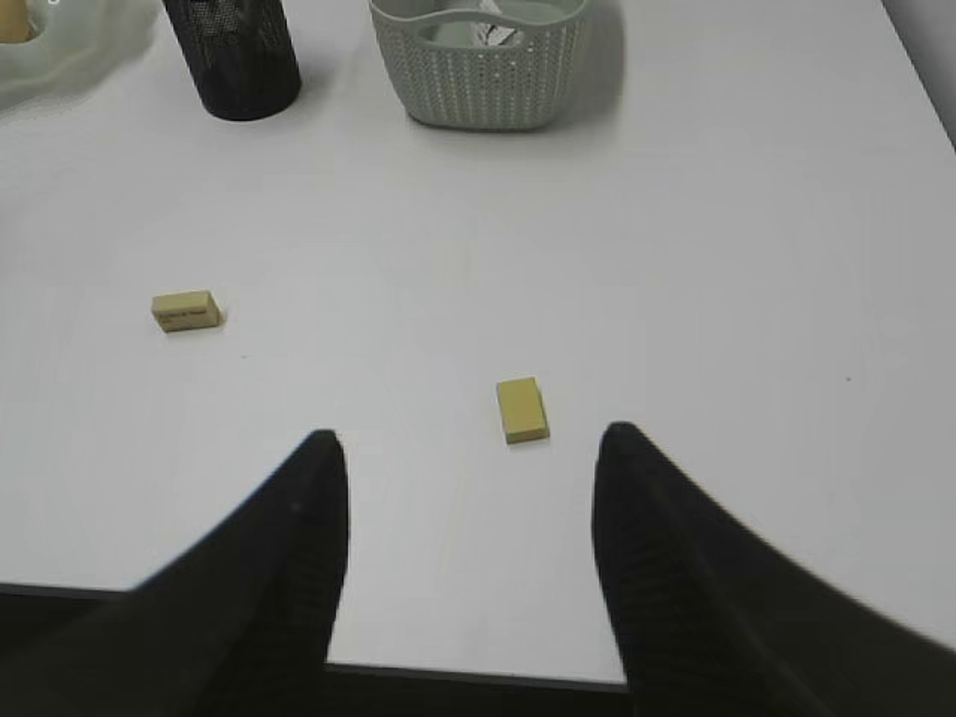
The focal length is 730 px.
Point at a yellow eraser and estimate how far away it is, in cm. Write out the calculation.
Location: (519, 396)
Edges: (518, 379), (527, 440)
Size in pixels = √((527 - 518)² + (440 - 379)²) = 62 px
Physical size ≈ 3.3 cm
Distance from the camera = focal length · physical size / size in pixels = 730 · 3.3 / 62 = 38.9 cm
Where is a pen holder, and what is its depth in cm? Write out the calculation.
Location: (233, 41)
Edges: (189, 65), (290, 38)
Size in pixels = √((290 - 189)² + (65 - 38)²) = 105 px
Physical size ≈ 7.4 cm
Distance from the camera = focal length · physical size / size in pixels = 730 · 7.4 / 105 = 51.4 cm
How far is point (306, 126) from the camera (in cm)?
54.1
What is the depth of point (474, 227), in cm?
46.8
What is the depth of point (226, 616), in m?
0.070
